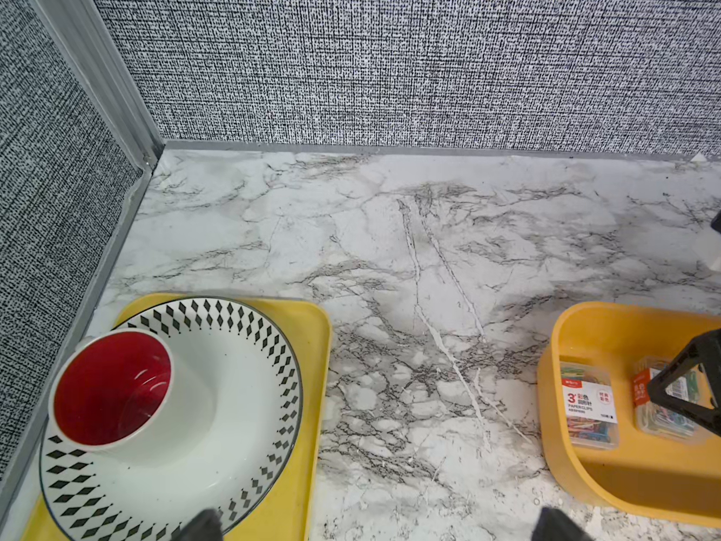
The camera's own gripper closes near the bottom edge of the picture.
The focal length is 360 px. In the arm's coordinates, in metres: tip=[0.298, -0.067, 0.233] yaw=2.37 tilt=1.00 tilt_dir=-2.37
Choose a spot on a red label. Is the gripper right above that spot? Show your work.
Red label: at (637, 393)
Where the gripper would land: (361, 539)
Error right in the image ≈ 0.253 m
Error up in the image ≈ 0.110 m
Image right, in the arm's axes = (cos(yaw), sin(yaw)) = (cos(2.37), sin(2.37)) = (-0.717, 0.697)
Image up, in the arm's axes = (-sin(yaw), cos(yaw)) = (-0.697, -0.717)
Move = error right × image right + error up × image up = 0.253 × (-0.717, 0.697) + 0.110 × (-0.697, -0.717) = (-0.258, 0.097) m
Target = tip + move = (0.298, -0.067) + (-0.258, 0.097) = (0.040, 0.030) m
Length of the move = √((-0.258)² + 0.097²) = 0.276 m
Lined up (within 0.02 m)? 0.276 ≥ 0.02, so no
